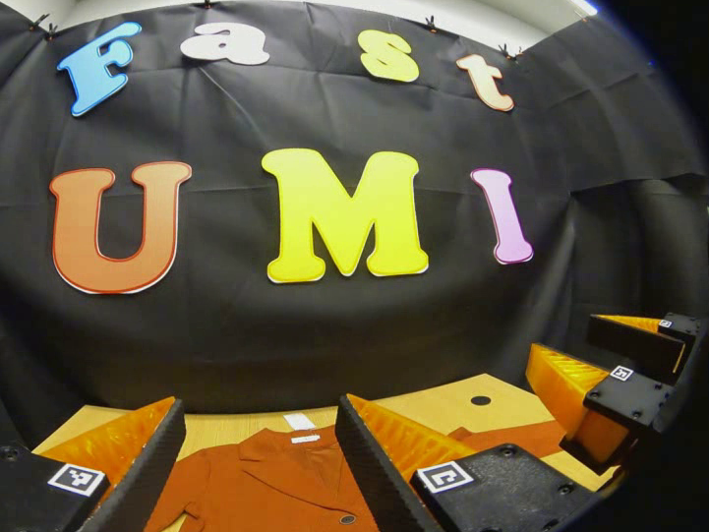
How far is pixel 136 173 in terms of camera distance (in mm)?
475

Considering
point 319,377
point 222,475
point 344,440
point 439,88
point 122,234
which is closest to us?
point 344,440

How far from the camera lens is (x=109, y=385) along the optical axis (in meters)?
0.461

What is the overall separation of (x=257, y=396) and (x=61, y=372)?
1.483 ft

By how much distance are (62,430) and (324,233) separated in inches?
28.27

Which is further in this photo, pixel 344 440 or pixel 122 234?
pixel 122 234

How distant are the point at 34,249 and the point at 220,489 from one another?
0.623 m

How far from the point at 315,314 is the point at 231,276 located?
172mm

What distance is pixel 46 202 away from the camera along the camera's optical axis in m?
0.397

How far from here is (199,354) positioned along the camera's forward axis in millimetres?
508

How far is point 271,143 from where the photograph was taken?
1.848ft

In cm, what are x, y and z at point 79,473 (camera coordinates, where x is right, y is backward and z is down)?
(-6.8, -4.1, 6.7)

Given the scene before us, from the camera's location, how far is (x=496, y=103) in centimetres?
75.9

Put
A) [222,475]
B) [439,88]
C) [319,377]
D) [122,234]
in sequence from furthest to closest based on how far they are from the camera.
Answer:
[439,88] → [319,377] → [122,234] → [222,475]

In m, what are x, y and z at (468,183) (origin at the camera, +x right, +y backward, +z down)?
(0.287, -0.707, -0.219)

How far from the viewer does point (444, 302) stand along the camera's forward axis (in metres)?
0.661

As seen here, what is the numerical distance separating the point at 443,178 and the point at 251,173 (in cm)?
42.3

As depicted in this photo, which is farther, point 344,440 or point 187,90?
point 187,90

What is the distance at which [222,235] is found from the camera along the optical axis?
0.525 meters

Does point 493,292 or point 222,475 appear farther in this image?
point 493,292

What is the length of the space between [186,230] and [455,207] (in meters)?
0.571

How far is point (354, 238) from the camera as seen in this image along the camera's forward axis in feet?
1.966

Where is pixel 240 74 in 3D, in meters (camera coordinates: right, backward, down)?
(-0.215, -0.547, -0.492)
